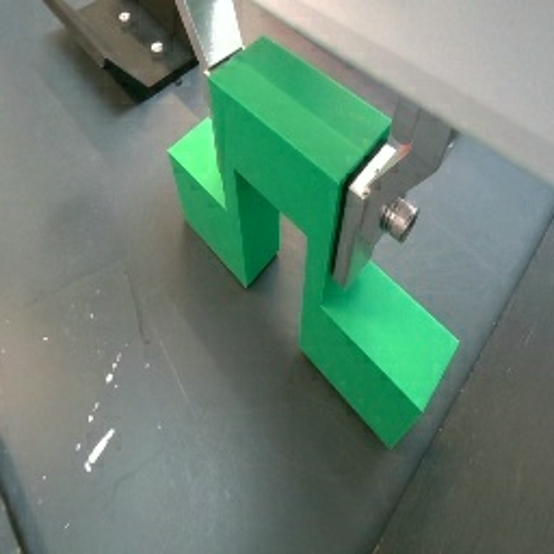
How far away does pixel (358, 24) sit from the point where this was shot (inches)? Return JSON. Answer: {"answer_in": 2.9}
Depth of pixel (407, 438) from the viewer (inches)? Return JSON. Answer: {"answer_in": 6.8}
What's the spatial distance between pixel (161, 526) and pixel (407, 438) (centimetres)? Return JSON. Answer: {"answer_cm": 12.4}
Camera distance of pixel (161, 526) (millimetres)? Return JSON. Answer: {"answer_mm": 154}
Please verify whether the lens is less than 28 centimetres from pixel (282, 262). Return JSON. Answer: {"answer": true}
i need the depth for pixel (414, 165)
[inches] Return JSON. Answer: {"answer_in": 3.7}
